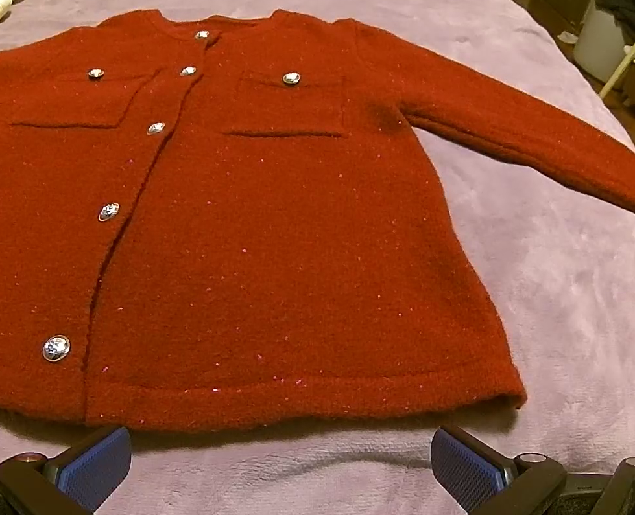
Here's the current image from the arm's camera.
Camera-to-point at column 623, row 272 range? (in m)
It's 0.368 m away.
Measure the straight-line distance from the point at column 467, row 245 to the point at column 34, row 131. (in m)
Somewhere around 0.390 m.
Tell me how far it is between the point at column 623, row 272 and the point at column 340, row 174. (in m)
Just about 0.262 m.
